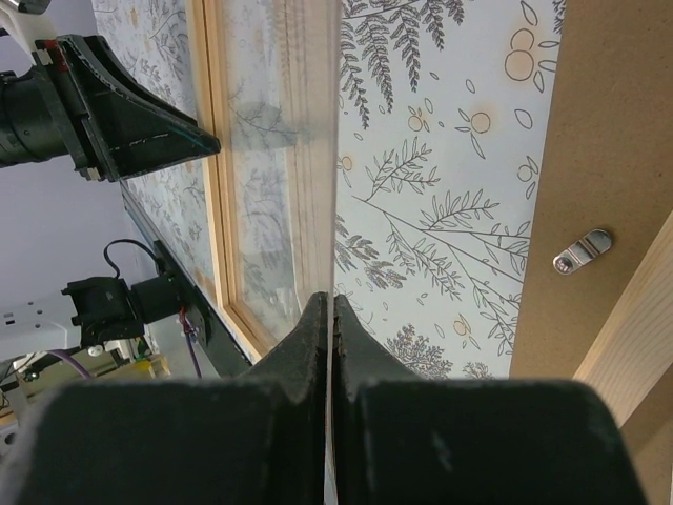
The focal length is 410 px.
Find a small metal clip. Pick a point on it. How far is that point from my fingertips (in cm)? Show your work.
Where the fingertips would meet: at (328, 302), depth ≈ 14.9 cm
Small metal clip: at (596, 241), depth ≈ 13.6 cm
Ahead = object depth − fingertip depth = 13.6 − 14.9 = -1.3 cm
Right of the fingertips ≈ 8.9 cm
Down from the fingertips ≈ -2.2 cm
Total distance = √(ahead² + right² + down²) = √((-1.3)² + 8.9² + (-2.2)²) = 9.3 cm
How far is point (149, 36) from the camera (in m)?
0.43
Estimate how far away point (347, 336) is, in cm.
10.1
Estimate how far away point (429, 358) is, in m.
0.23
